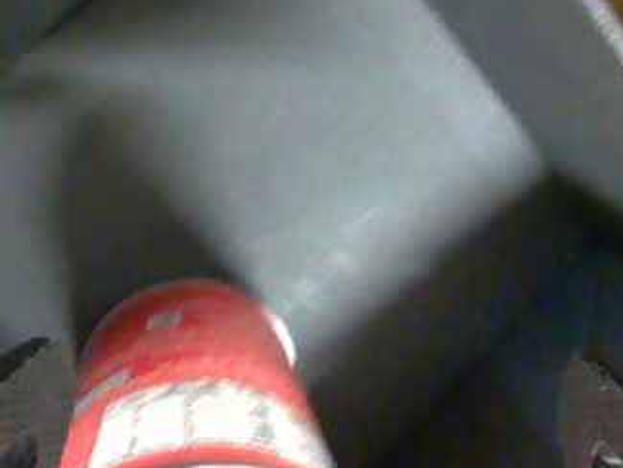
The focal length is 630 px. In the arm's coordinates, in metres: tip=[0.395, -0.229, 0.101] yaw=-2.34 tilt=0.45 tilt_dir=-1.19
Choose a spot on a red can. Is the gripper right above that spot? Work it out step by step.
Red can: at (194, 419)
Where the gripper would land: (243, 241)
Gap right in the image ≈ -0.017 m
Gap up in the image ≈ -0.017 m
Image right, in the arm's axes = (cos(yaw), sin(yaw)) = (cos(-2.34), sin(-2.34)) = (-0.696, -0.718)
Image up, in the arm's axes = (-sin(yaw), cos(yaw)) = (0.718, -0.696)
Move = gap right * image right + gap up * image up = -0.017 * (-0.696, -0.718) + (-0.017) * (0.718, -0.696) = (0.000, 0.024) m
New position = tip + move = (0.395, -0.229) + (0.000, 0.024) = (0.395, -0.205) m
Distance to move = sqrt(0.000^2 + 0.024^2) = 0.024 m
Lined up (within 0.02 m)? 0.024 >= 0.02, so no
